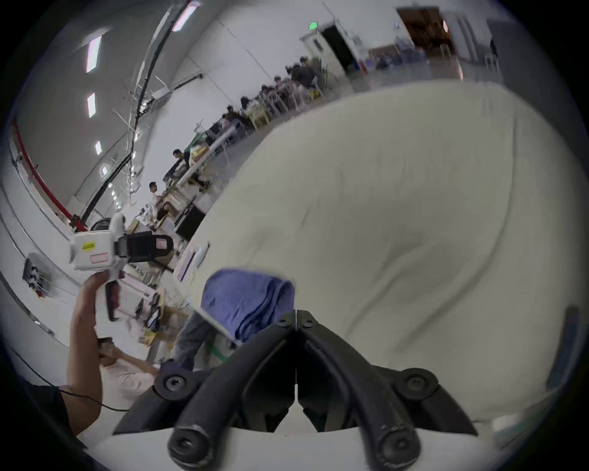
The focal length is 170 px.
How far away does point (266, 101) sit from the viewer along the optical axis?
4.187 metres

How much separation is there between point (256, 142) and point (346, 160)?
3889 millimetres

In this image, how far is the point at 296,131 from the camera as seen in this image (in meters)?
0.987

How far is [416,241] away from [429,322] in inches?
5.92

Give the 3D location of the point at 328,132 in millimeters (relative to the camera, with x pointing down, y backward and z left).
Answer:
(-494, -729, -163)

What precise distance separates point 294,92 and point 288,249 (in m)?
5.216

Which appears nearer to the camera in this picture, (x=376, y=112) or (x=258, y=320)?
(x=258, y=320)

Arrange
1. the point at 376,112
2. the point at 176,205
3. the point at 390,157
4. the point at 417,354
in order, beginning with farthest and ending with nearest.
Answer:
the point at 176,205
the point at 376,112
the point at 390,157
the point at 417,354

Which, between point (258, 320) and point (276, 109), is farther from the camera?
point (276, 109)

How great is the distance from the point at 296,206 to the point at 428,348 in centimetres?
48.4

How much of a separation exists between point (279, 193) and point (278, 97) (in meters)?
5.106

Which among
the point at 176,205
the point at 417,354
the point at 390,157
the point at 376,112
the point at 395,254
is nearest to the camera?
the point at 417,354

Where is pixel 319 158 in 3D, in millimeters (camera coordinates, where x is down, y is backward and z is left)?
(-295, -621, -97)

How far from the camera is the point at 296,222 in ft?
1.607

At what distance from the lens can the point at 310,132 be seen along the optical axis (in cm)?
85.4

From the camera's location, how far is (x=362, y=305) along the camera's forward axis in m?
0.275

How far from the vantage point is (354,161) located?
0.499m

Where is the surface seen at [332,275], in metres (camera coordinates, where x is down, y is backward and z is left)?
(0.081, -0.342, -0.077)

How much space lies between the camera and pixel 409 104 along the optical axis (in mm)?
523

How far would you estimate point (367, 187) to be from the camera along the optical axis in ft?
1.362

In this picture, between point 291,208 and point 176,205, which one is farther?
point 176,205

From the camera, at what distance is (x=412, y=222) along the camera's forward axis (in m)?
0.300

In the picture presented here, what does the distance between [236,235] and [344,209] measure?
412 mm
